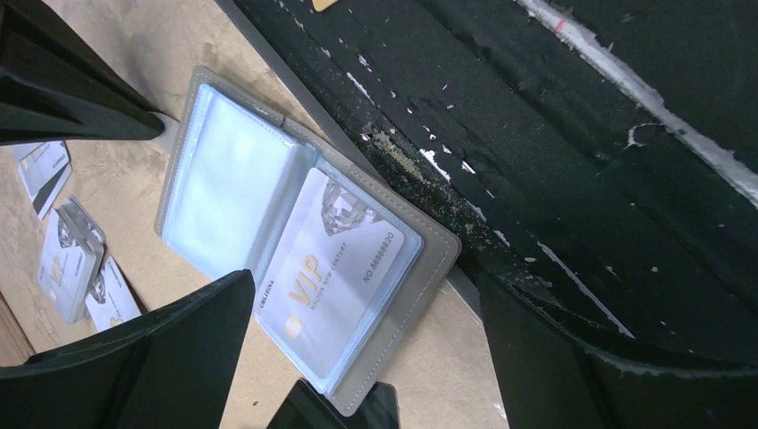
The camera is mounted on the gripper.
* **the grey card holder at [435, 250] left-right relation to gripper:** right
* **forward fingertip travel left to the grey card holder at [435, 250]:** 6 mm
